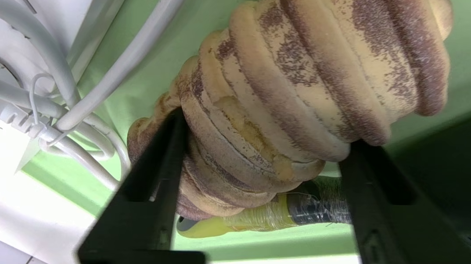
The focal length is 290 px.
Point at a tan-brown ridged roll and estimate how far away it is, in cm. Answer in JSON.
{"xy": [300, 63], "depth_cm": 7.8}
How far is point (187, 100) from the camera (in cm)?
10.0
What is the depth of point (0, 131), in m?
0.160
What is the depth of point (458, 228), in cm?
9.8
